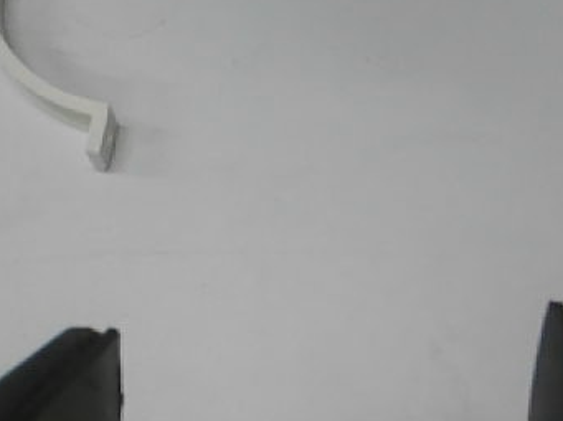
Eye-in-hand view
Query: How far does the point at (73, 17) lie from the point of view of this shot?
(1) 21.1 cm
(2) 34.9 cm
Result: 2
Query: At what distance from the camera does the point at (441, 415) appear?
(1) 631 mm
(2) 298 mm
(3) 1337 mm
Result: 2
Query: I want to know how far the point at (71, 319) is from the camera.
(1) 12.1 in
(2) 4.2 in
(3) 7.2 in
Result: 1
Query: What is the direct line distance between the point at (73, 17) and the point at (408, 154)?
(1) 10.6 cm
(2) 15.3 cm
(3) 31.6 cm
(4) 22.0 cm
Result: 2
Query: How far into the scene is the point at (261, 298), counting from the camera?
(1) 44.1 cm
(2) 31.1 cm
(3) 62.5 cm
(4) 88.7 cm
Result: 2
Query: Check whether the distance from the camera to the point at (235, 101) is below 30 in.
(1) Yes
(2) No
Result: 1
